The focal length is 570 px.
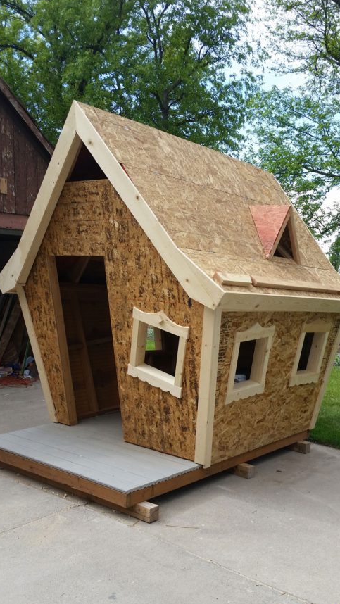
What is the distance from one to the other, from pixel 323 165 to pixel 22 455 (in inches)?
636

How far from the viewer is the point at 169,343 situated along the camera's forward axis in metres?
7.54

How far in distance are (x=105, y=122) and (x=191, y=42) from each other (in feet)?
70.2

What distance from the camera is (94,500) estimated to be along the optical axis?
16.2 ft

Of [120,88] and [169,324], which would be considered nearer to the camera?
[169,324]

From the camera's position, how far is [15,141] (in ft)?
33.6

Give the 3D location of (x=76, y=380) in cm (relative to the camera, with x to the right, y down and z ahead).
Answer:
(-116, 97, 712)

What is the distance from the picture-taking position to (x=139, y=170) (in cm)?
551

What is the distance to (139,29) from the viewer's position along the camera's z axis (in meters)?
23.8

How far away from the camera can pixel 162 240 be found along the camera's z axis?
5.01 metres

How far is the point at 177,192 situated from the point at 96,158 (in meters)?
0.86

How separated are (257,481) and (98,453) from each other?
159 cm

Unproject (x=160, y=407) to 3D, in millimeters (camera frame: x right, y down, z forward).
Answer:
(-92, 997, 5394)

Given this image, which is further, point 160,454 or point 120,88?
point 120,88

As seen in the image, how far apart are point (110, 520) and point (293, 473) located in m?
2.21

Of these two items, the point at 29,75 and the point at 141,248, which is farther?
the point at 29,75

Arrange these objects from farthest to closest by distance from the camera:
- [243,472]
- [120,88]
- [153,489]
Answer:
[120,88]
[243,472]
[153,489]

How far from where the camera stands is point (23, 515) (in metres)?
4.67

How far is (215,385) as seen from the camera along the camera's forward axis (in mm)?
4942

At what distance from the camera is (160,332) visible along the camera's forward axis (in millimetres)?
7363

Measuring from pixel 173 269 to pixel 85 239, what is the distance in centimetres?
128

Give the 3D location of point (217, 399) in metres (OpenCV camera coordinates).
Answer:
(0.42, 0.86, 5.07)

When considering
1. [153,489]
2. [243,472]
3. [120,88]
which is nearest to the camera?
[153,489]
